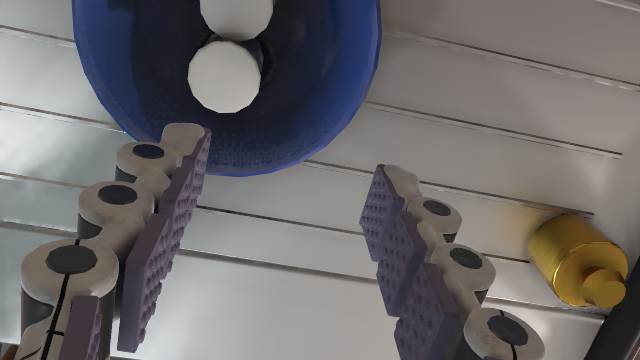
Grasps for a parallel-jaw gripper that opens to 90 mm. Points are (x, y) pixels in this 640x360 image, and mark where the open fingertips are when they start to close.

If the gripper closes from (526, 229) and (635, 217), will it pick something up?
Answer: No

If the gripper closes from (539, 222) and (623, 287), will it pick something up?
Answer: Yes

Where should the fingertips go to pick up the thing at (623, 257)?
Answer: [[532, 296], [623, 223]]

